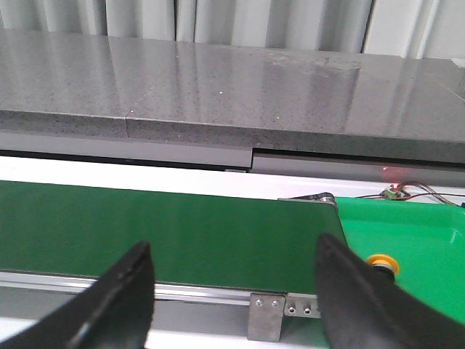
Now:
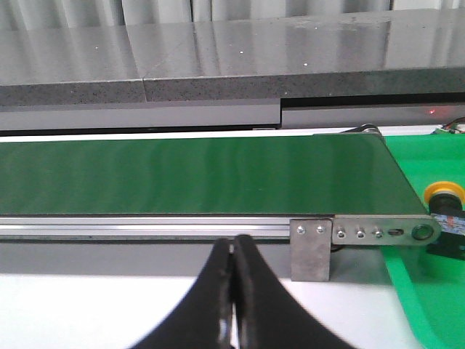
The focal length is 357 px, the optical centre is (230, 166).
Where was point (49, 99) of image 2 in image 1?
[31, 126]
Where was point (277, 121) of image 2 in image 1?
[248, 165]
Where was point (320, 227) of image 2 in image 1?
[275, 301]
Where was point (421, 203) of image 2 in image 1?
hidden
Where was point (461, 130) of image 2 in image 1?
[406, 192]
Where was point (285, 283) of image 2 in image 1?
[241, 341]
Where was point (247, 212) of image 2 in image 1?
[214, 284]
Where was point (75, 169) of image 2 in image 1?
[59, 220]
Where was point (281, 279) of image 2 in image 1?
[239, 337]
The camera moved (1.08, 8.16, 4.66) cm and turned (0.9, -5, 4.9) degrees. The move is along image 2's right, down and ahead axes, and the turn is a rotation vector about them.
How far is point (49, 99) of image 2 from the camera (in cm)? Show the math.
Match in image 1: (31, 126)
Lens distortion: small
With the camera's turn undone = (31, 126) rotated by (-0.9, 5, -4.9) degrees = (68, 148)
Shift in y = 148 - 99 = 49 px
Pixels from centre = 148 - 166 = -18 px
Depth = (focal length * move down - pixels from centre * move ahead) / shift = (357 * 8.16 - (-18) * 4.66) / 49 = (2913.12 - (-83.88)) / 49 = 2997 / 49 = 61.2 cm
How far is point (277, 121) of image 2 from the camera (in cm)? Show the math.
Match in image 1: (248, 165)
Lens distortion: small
With the camera's turn undone = (248, 165) rotated by (-0.9, 5, -4.9) degrees = (280, 168)
Shift in y = 168 - 121 = 47 px
Pixels from centre = 168 - 166 = 2 px
Depth = (focal length * move down - pixels from centre * move ahead) / shift = (357 * 8.16 - 2 * 4.66) / 47 = (2913.12 - 9.32) / 47 = 2903.8 / 47 = 61.8 cm
